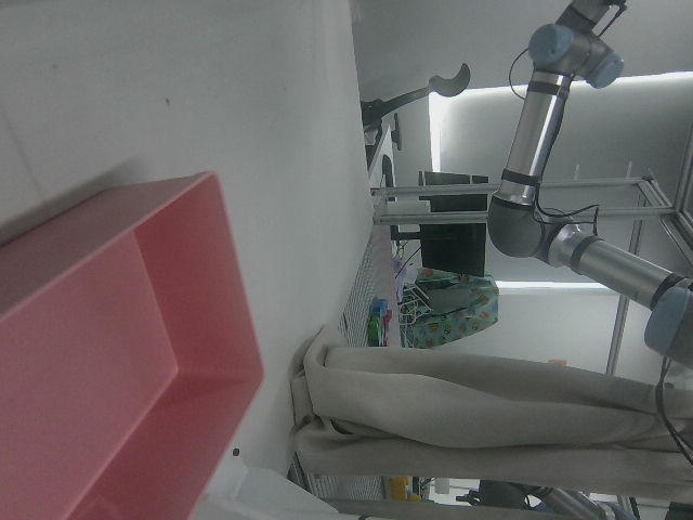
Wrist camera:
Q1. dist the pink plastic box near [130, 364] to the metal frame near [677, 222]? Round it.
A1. Around 149cm

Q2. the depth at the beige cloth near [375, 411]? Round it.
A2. Around 85cm

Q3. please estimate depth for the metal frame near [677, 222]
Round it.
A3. Around 142cm

